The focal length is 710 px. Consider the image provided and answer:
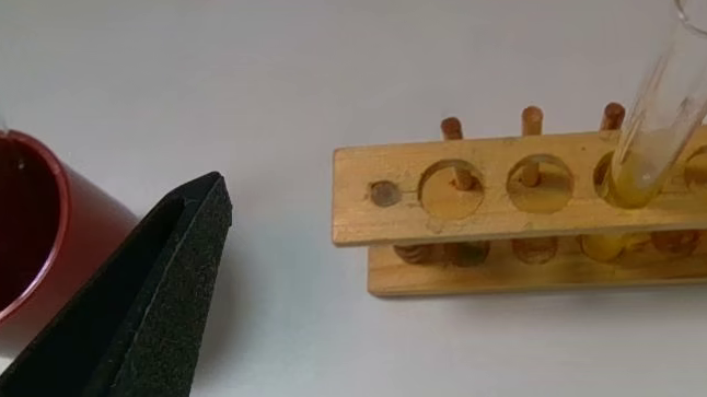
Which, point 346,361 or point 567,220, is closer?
point 567,220

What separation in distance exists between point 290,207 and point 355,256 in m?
0.043

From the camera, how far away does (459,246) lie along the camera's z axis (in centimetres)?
31.2

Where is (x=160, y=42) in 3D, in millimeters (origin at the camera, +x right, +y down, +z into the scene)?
(-105, -87, 413)

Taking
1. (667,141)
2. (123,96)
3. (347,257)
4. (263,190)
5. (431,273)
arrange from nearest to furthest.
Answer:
1. (667,141)
2. (431,273)
3. (347,257)
4. (263,190)
5. (123,96)

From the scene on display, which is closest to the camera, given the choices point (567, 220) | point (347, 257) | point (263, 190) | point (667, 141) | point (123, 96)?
point (667, 141)

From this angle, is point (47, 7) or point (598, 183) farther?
point (47, 7)

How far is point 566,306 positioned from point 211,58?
0.232m

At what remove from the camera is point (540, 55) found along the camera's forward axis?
1.171 feet

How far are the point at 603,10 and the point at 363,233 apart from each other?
0.664ft

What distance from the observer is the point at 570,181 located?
239 millimetres

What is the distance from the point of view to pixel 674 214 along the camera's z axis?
0.734 feet

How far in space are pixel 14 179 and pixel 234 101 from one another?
0.115 meters

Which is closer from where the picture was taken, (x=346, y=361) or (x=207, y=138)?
(x=346, y=361)

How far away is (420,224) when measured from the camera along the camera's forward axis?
0.245 m

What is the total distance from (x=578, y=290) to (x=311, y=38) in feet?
0.645

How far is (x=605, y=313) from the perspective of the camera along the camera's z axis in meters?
0.302

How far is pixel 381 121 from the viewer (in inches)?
14.30

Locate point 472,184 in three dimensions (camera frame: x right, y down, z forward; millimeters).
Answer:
(43, -5, 251)

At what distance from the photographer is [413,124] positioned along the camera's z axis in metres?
0.358

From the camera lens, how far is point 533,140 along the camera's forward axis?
0.809 feet

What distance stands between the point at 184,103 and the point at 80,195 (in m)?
0.125

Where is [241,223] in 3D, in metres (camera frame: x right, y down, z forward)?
(-0.053, 0.013, 0.359)
